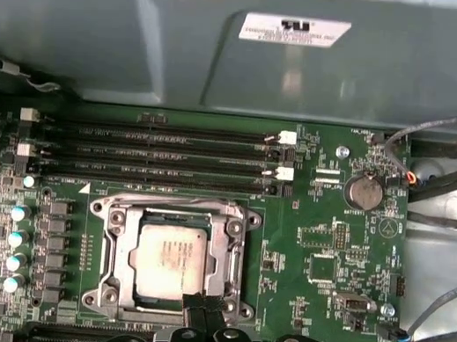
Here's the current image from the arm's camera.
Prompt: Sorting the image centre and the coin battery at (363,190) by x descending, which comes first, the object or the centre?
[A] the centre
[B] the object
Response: B

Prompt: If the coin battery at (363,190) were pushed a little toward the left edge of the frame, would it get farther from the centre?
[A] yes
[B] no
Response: B

